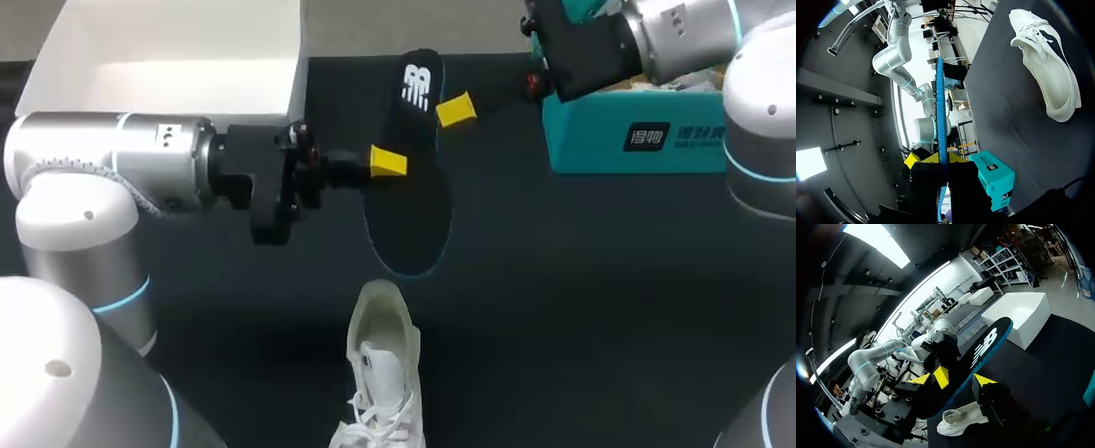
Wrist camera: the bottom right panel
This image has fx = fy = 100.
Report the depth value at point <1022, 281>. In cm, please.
About 222.4 cm.

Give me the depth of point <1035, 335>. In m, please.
About 0.357 m.

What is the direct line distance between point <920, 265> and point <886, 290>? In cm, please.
About 213.3 cm.

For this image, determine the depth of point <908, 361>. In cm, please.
About 186.5 cm.

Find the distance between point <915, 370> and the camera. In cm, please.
About 349.9 cm.

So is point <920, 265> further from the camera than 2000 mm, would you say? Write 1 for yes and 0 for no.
1

